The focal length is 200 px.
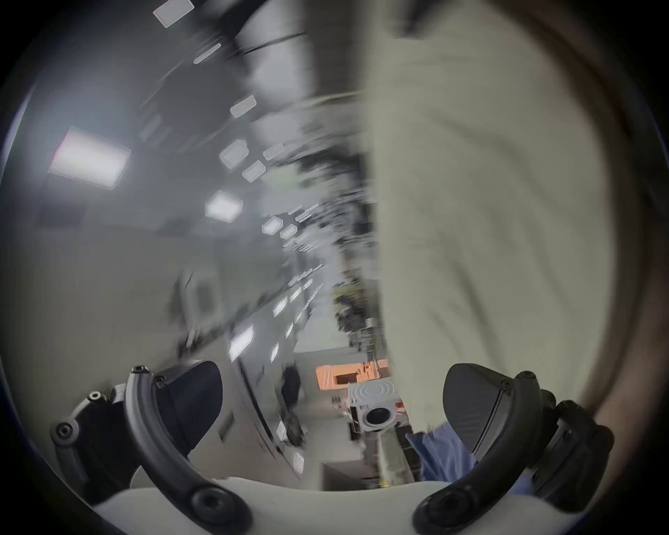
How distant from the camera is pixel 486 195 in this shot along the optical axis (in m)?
0.170

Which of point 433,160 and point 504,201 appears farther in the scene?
point 433,160

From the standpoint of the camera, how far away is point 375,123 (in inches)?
16.71

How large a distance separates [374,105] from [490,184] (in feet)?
1.239

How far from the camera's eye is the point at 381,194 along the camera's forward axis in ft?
2.090

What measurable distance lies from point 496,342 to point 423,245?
0.268 meters

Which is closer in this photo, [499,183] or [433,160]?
[499,183]

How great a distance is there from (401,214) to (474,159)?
34.3 centimetres

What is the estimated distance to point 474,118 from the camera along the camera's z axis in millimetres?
133

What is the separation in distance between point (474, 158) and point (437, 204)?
134 millimetres

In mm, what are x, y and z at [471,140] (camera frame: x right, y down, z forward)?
(153, -142, 155)

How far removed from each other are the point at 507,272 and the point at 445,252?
0.159 metres

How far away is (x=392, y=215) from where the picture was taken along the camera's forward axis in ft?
1.985

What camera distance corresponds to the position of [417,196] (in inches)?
14.52

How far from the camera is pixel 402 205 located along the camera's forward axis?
18.72 inches

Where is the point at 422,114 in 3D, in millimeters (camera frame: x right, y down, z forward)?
(132, -232, 218)

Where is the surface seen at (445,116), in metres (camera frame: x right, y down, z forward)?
(0.140, -0.192, 0.176)

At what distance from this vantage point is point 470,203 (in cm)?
20.6

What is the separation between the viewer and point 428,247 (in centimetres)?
39.7

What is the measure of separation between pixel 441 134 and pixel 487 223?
13.4 cm
